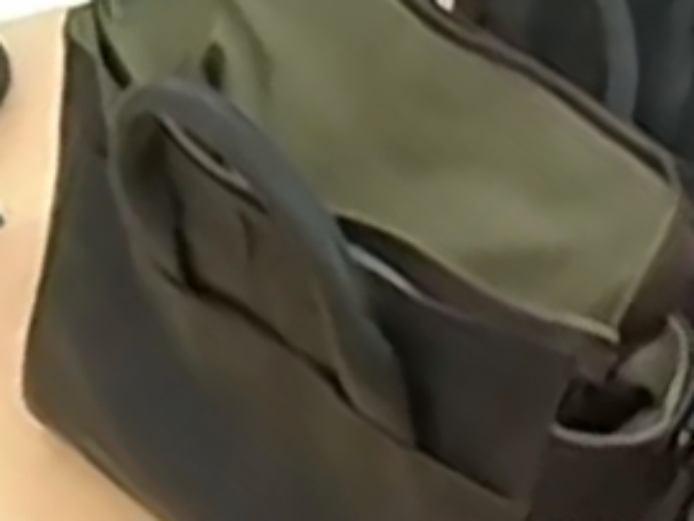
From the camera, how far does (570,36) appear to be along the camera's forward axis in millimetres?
699

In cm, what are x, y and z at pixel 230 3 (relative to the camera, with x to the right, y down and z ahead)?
(-4.5, -9.8, 68.0)

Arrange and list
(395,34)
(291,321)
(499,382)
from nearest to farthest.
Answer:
(499,382), (291,321), (395,34)

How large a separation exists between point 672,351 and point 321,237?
0.13 metres

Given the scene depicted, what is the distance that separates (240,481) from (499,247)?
0.13m

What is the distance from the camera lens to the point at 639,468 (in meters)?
0.54

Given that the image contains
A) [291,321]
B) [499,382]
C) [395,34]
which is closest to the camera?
[499,382]

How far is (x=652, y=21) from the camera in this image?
65.3 centimetres

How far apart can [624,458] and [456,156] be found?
15.5cm

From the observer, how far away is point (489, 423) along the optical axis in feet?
1.79

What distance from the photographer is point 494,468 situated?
55.3 cm

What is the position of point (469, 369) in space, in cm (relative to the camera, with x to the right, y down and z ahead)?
(3.6, 3.3, 53.7)

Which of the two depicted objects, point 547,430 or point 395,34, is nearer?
point 547,430

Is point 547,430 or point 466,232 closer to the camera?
point 547,430

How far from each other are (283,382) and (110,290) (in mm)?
88

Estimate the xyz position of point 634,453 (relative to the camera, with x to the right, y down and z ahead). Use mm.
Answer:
(86, 58, 538)

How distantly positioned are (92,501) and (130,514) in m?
0.02

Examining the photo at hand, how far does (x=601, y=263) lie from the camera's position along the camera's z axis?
61.6cm

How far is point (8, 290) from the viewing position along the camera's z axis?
2.615 ft

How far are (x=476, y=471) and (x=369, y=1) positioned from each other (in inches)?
7.50

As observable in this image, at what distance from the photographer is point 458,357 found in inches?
21.13

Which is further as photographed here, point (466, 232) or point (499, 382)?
point (466, 232)

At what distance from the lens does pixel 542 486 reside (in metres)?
0.54
